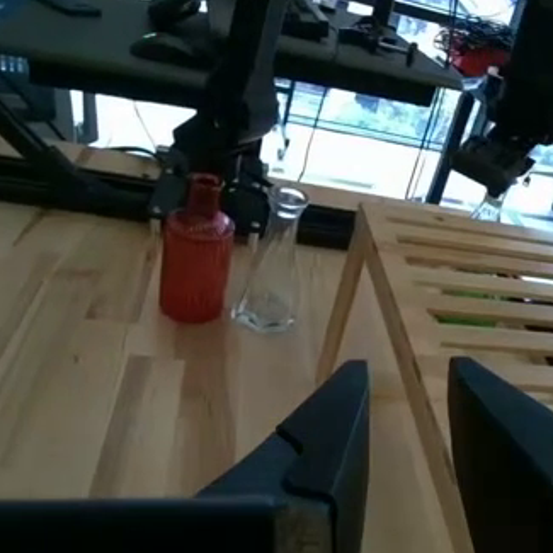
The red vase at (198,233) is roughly 5.5 cm across.
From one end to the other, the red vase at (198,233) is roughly 13.2 cm.
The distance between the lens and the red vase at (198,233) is 46.0 cm.
